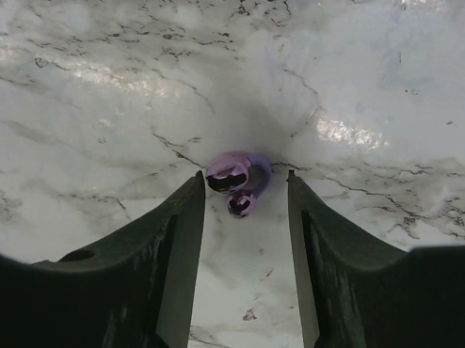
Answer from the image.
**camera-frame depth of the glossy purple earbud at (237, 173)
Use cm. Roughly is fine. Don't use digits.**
fifteen centimetres

